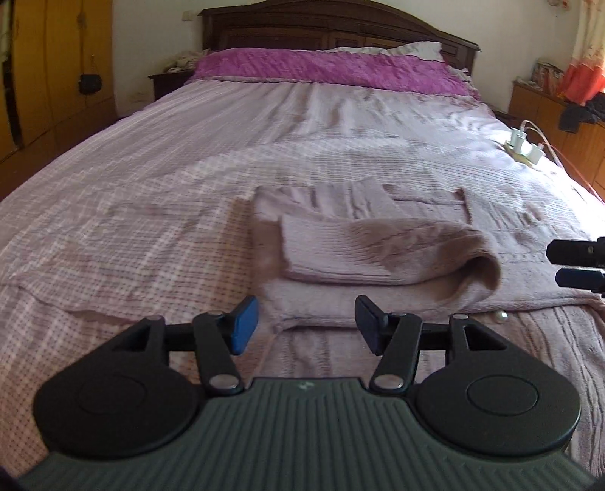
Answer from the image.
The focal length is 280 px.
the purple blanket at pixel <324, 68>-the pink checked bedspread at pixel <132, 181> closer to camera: the pink checked bedspread
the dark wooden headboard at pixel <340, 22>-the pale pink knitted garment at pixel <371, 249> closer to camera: the pale pink knitted garment
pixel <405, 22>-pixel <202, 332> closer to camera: pixel <202, 332>
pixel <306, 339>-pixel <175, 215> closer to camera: pixel <306, 339>
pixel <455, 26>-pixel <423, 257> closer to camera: pixel <423, 257>
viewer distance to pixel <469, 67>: 1.694 metres
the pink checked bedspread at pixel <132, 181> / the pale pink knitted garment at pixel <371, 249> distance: 0.337 metres
